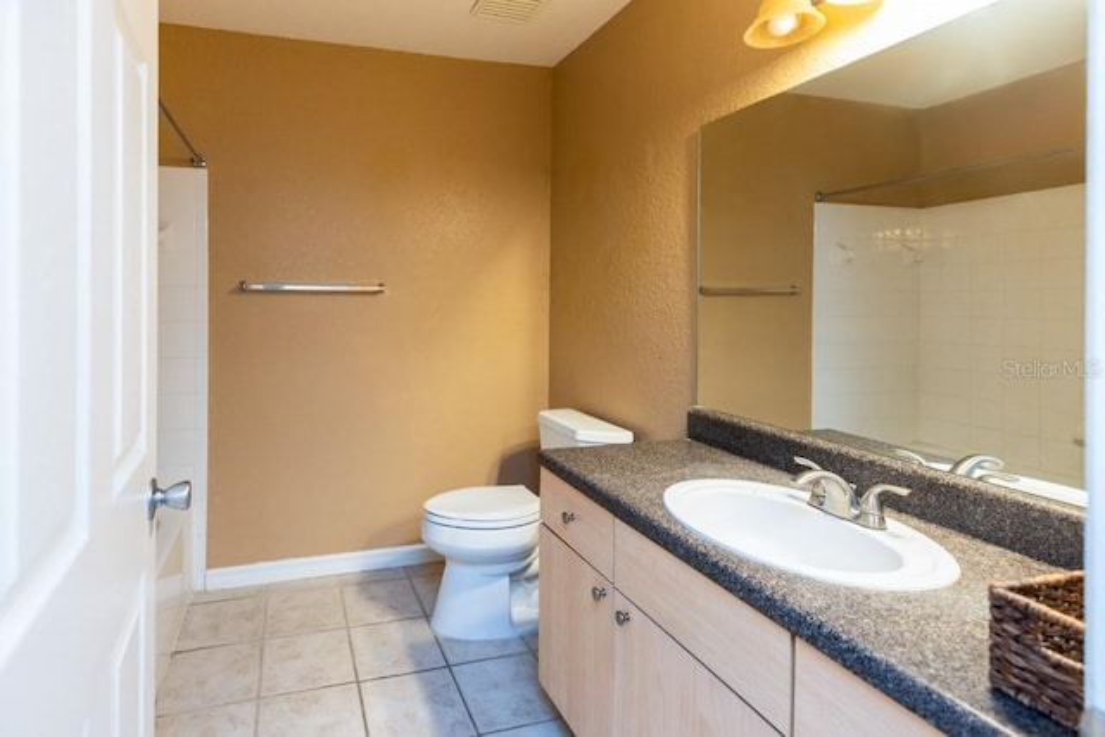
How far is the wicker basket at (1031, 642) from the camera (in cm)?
68.1
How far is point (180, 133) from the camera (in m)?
2.694
